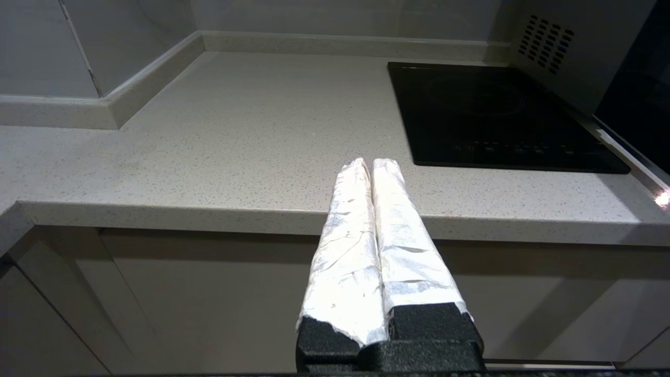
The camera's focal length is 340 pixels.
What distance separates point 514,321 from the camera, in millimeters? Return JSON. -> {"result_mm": 575}
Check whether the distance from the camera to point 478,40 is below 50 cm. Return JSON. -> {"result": false}
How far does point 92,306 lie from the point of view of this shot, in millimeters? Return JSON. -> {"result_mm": 563}
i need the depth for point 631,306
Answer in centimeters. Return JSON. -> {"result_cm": 53.2}
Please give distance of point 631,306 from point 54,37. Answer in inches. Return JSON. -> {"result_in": 36.5}
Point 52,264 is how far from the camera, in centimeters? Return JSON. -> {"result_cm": 48.3}
